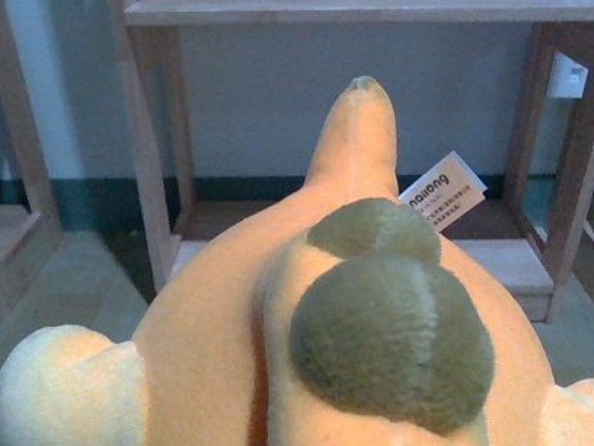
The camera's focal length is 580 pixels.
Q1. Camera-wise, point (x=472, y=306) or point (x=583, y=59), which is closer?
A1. The nearer one is point (x=472, y=306).

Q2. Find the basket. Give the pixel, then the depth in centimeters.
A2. No basket in view, so I can't say.

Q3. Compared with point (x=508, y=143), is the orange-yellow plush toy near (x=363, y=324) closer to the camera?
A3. Yes

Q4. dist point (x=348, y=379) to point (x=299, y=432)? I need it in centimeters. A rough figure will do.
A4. Around 1 cm.

